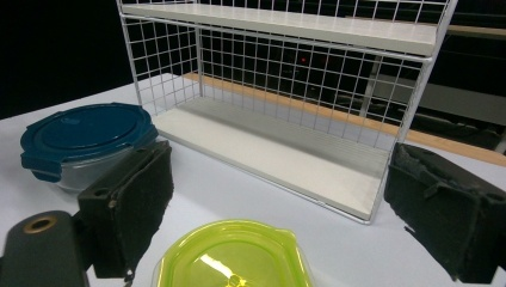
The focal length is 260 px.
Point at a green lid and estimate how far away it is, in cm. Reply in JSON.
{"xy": [232, 254], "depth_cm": 19.5}
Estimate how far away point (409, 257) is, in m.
0.264
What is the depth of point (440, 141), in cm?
49.2
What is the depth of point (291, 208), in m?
0.317
